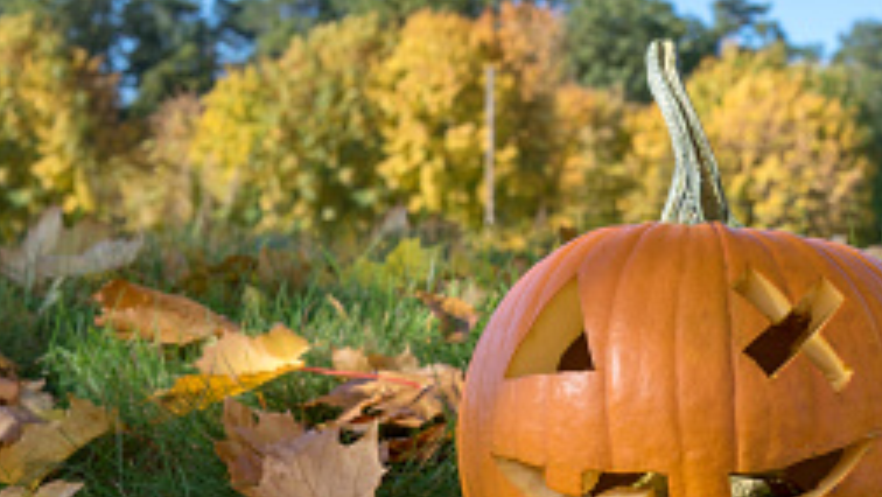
Whats the length of the pumpkin stem near (687, 148)
A rough figure will do. Use a full sentence.
Answer:
The physical length of the pumpkin stem near (687, 148) comes to roughly 4 inches.
Depth to the carved pumpkin, please. A rough figure will do. Use a full sentence.
Answer:
The carved pumpkin sits 31 inches from the camera.
Compute the depth of the pumpkin stem near (687, 148) in camera coordinates. A rough figure will do. Use a full sentence.
Answer:
The pumpkin stem near (687, 148) is at a depth of 34 inches.
